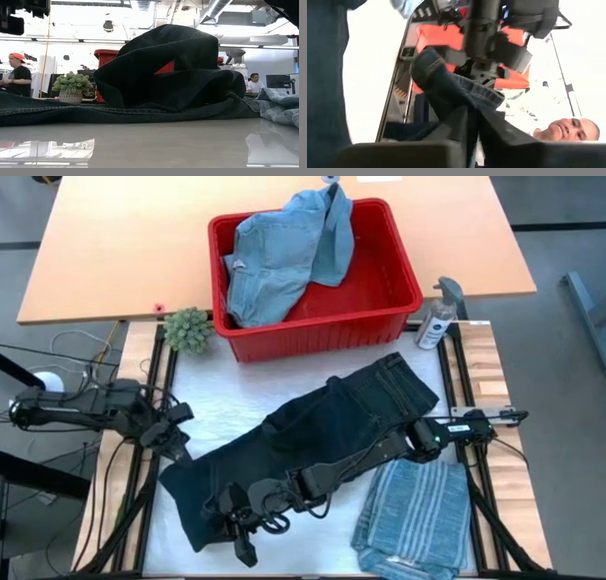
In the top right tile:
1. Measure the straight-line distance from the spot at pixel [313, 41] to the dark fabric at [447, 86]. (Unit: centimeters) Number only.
23.2
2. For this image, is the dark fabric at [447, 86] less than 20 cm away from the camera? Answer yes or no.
Yes.
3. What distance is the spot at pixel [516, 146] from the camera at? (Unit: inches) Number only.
1.9
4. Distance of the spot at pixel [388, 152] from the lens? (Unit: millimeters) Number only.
36
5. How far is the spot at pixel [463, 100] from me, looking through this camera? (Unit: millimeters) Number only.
99
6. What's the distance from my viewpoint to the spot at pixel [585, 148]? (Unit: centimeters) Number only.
3.5
